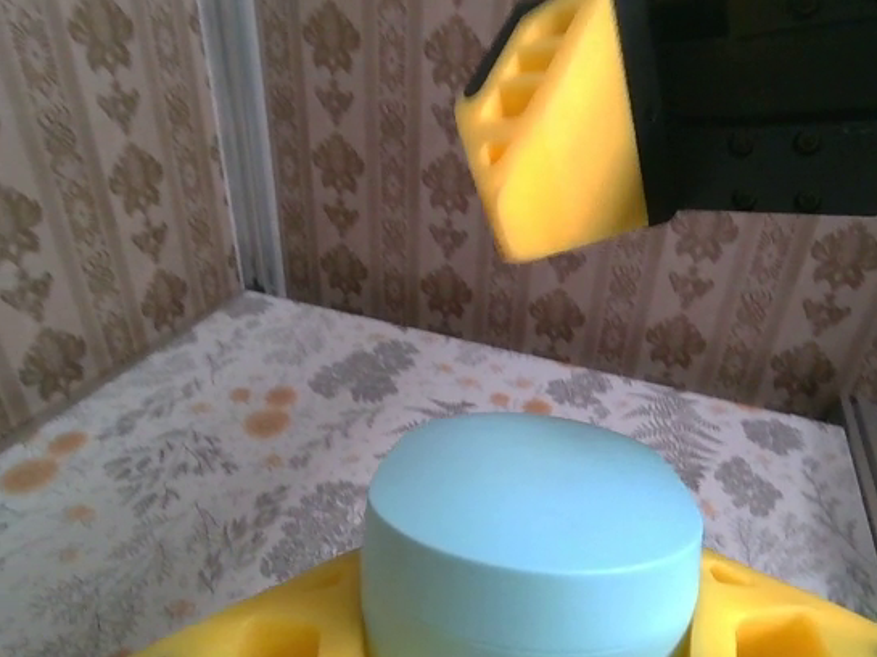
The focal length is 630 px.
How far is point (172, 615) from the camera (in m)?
0.403
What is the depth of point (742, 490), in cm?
55.1
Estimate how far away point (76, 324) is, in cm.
60.0
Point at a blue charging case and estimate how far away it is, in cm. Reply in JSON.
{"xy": [530, 556], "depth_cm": 5.8}
